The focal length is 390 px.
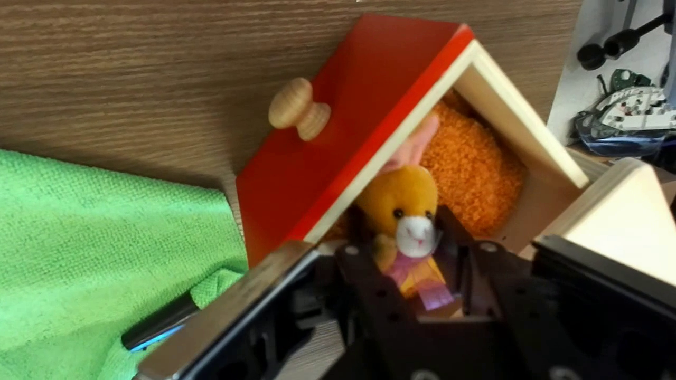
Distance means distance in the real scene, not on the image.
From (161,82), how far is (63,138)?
0.053 metres

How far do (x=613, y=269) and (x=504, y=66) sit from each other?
173 mm

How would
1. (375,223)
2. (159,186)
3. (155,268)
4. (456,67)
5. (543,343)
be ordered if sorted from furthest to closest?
(155,268) → (159,186) → (375,223) → (456,67) → (543,343)

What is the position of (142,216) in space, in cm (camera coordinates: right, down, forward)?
(-10.7, 1.3, 21.1)

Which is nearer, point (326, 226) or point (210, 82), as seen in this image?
point (326, 226)

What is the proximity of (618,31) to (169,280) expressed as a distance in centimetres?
146.0

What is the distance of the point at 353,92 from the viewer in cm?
15.8

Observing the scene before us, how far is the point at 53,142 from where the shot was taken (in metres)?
0.182

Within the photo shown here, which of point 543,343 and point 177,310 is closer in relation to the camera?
point 543,343

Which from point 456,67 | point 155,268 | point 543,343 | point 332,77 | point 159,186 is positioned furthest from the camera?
point 155,268

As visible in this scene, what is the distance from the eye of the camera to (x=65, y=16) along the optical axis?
16.0 cm

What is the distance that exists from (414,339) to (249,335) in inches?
1.63

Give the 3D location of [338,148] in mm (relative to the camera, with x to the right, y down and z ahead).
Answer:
(0, -16, 142)

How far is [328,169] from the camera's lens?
14.0 centimetres

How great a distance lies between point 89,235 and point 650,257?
282 millimetres

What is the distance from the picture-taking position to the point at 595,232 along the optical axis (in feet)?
0.538

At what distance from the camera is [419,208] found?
0.506 feet

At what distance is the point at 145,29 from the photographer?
0.562ft

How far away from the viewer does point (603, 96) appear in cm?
131.6

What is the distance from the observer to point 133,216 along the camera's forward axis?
0.209 m

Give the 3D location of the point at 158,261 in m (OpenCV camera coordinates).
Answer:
(-0.107, 0.041, 0.228)

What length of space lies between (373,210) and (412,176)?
0.069 ft
